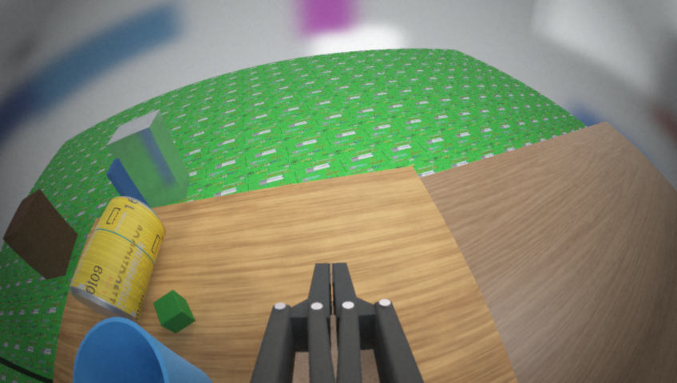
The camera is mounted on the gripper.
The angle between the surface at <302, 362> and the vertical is 90°.
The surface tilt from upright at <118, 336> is 10°.
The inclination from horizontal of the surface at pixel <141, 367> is 80°.
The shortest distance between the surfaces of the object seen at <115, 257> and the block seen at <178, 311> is 1.6 cm.
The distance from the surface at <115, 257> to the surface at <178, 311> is 7.2 cm.
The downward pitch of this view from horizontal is 45°.
